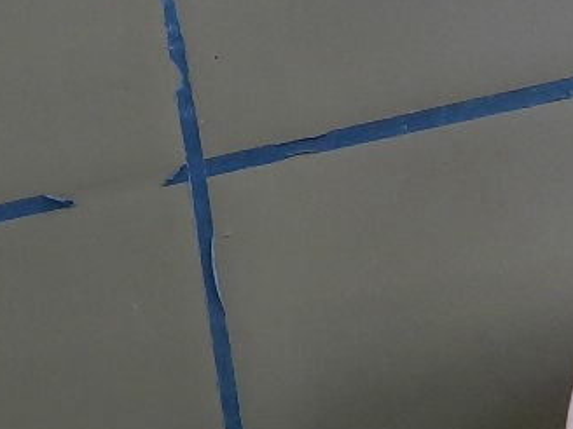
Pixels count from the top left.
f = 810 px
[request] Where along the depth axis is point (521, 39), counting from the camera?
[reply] Around 39 cm.
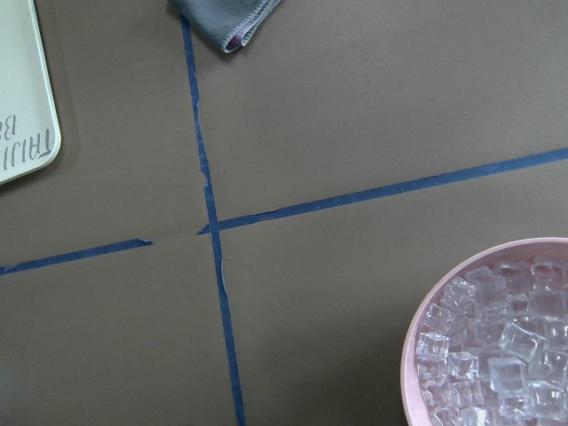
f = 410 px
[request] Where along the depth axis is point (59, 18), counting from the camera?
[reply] Around 52 cm.
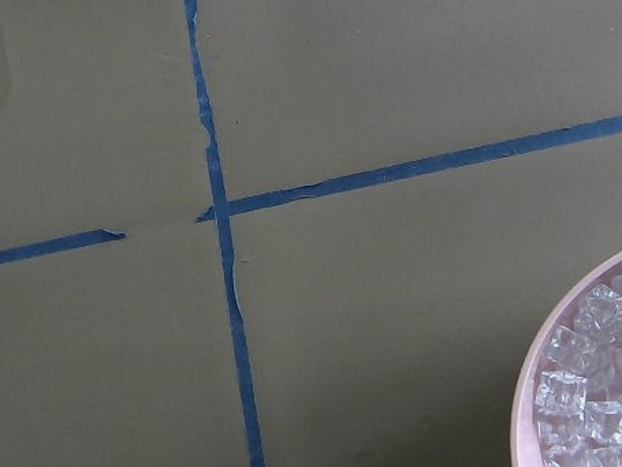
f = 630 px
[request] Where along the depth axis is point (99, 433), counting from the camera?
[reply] Around 46 cm.
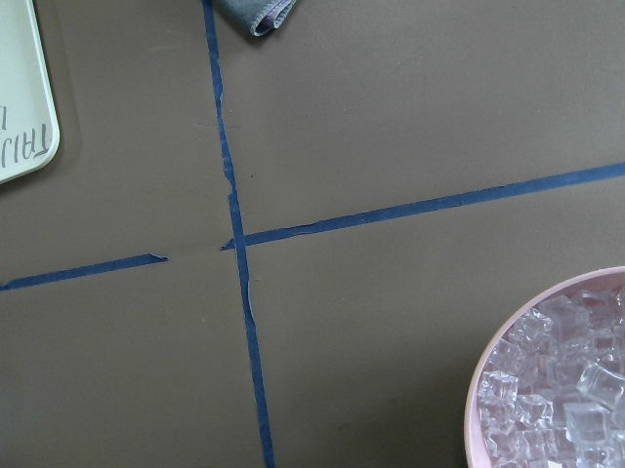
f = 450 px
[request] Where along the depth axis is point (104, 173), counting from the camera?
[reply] Around 45 cm.
